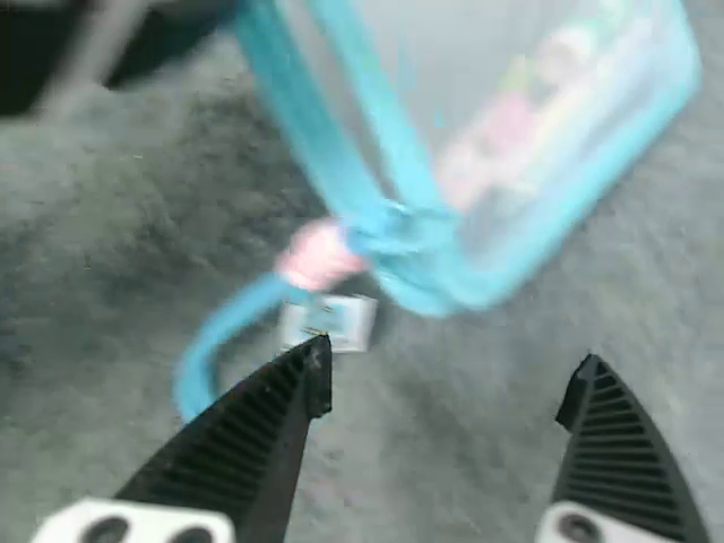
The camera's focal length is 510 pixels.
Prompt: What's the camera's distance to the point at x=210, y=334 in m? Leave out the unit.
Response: 0.197

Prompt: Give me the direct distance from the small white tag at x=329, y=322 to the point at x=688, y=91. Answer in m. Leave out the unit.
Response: 0.208

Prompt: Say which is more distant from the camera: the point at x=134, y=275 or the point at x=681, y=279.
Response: point at x=681, y=279

